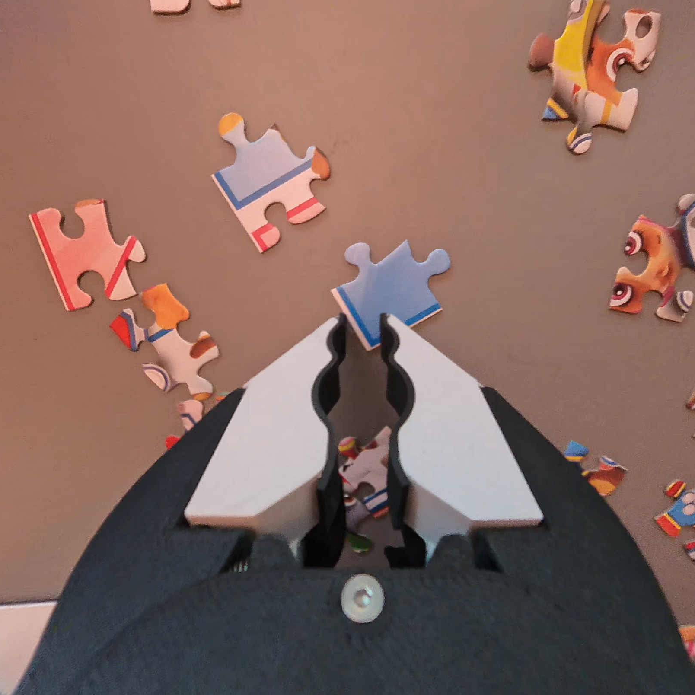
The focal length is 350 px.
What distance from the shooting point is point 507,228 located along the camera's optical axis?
0.470 feet

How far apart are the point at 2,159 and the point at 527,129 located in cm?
21.1

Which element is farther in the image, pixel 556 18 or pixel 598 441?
pixel 598 441

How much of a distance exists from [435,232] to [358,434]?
0.320 ft

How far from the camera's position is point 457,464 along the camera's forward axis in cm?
7.2

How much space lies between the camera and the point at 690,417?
15.4 cm

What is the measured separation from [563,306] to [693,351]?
6.3 cm

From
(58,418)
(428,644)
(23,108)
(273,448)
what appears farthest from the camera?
(58,418)

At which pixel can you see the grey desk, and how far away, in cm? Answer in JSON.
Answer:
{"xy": [444, 76], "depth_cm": 13.4}

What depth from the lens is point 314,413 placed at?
86mm

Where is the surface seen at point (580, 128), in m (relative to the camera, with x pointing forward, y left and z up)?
(0.133, -0.091, 0.085)

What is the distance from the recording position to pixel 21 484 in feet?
0.598

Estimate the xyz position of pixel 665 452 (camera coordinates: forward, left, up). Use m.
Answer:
(0.158, -0.153, -0.050)

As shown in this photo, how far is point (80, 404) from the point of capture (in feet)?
0.563

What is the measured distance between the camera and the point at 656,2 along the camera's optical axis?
4.89 inches

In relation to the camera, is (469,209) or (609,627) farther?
(469,209)

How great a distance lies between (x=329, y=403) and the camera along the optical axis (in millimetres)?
107

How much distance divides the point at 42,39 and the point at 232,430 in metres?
0.173
